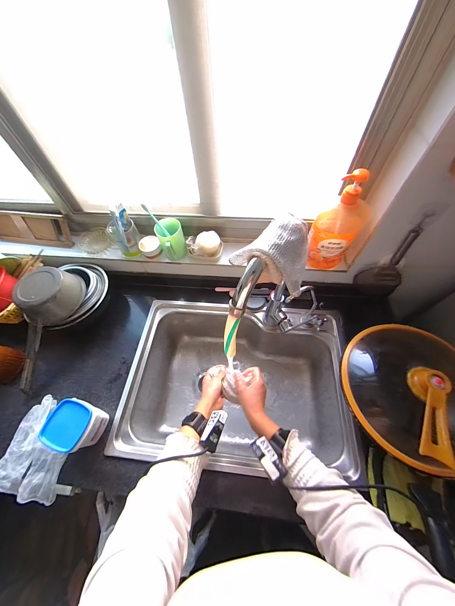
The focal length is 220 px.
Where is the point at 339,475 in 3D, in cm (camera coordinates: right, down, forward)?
(19.2, 29.5, 36.9)

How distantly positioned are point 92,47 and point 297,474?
1.05 m

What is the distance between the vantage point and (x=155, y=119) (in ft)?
2.28

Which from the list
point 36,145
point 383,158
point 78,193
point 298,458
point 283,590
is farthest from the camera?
point 78,193

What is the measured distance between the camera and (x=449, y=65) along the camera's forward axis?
13.46 inches

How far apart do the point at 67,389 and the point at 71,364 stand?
0.10 meters

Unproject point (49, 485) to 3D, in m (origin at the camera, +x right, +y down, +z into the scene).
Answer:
(-0.412, 0.423, 0.500)

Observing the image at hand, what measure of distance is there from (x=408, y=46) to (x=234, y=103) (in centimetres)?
32.4

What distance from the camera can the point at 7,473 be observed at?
1.676 feet

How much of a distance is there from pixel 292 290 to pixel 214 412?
0.28 m

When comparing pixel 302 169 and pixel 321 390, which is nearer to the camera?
pixel 302 169

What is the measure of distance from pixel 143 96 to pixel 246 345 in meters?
0.89

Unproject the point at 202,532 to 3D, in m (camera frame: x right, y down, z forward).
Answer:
(-0.058, 0.533, 0.498)

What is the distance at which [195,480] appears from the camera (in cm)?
35.8

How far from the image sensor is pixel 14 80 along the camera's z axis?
1.542 ft

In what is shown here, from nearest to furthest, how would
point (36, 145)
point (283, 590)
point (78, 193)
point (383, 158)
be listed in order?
point (283, 590)
point (383, 158)
point (36, 145)
point (78, 193)

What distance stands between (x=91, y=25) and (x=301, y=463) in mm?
1057

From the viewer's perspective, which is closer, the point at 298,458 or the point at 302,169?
the point at 298,458

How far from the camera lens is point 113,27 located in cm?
53.6

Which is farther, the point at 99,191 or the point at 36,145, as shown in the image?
the point at 99,191

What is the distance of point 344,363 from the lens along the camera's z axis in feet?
1.70

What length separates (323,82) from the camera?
435 millimetres

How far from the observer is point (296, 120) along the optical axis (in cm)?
50.3
